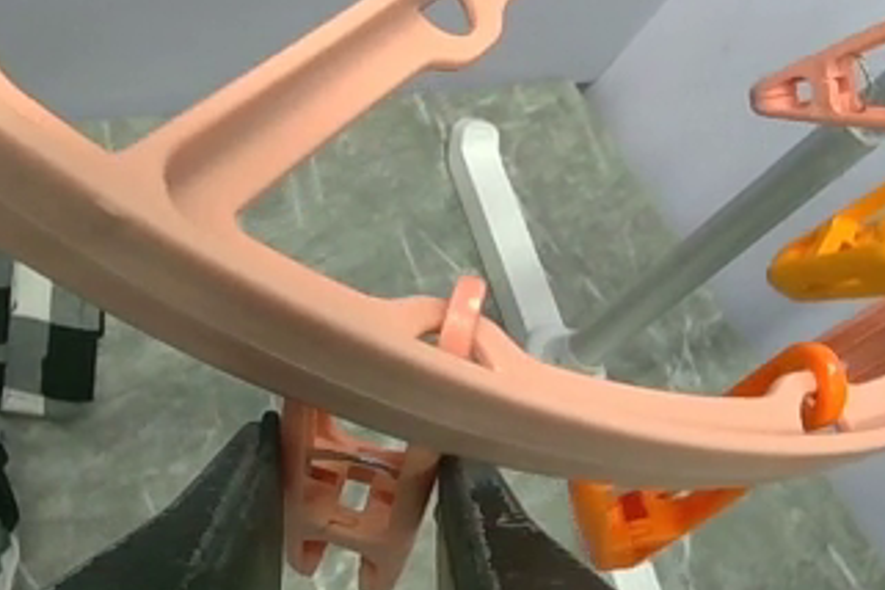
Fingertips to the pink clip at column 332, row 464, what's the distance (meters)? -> My estimate: 0.014 m.
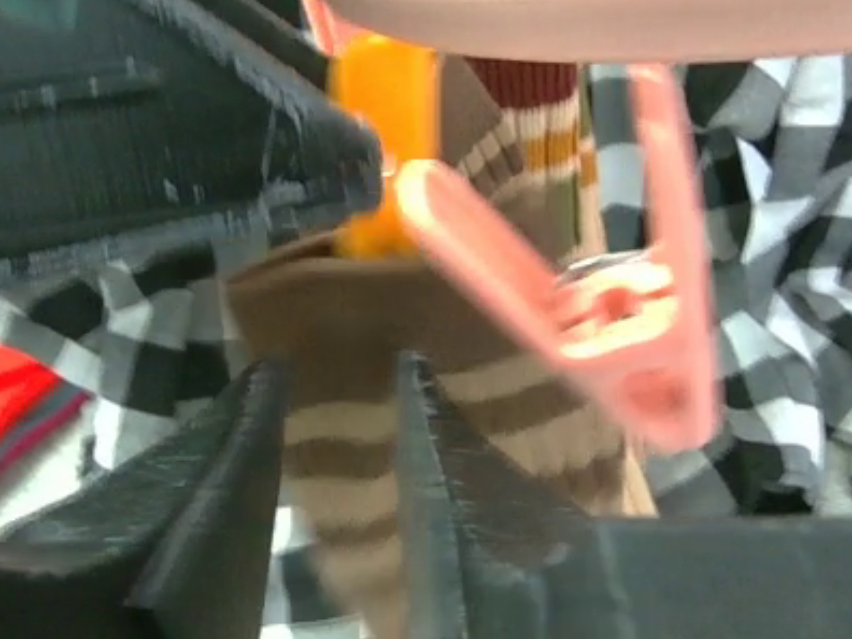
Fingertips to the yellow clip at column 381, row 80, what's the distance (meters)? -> My estimate: 0.055 m.
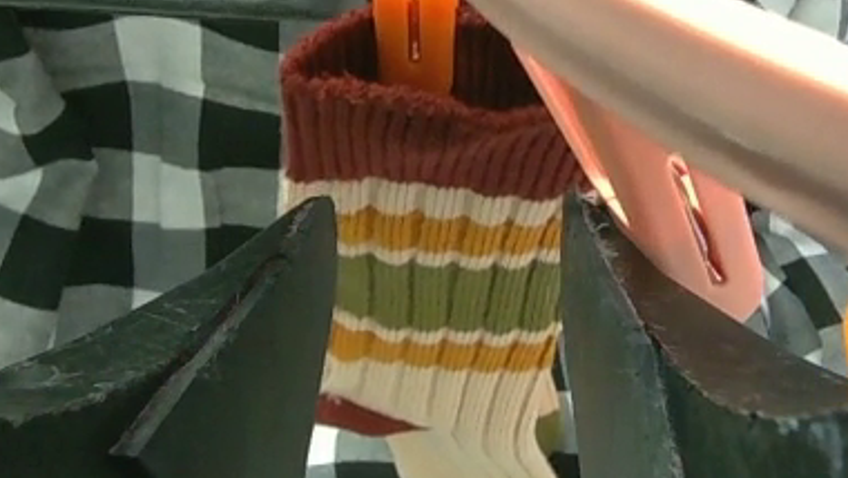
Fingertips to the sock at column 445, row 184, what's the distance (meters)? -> My estimate: 0.041 m.
